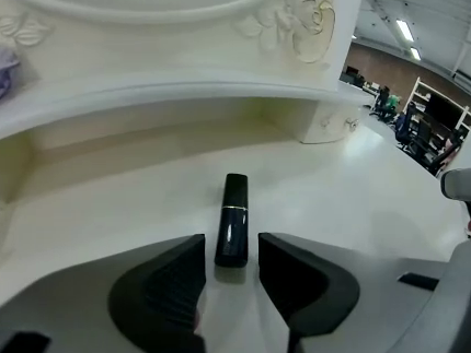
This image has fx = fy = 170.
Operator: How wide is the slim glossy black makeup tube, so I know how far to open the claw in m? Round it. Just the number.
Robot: 0.02
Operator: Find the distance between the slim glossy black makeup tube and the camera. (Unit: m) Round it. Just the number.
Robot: 0.11
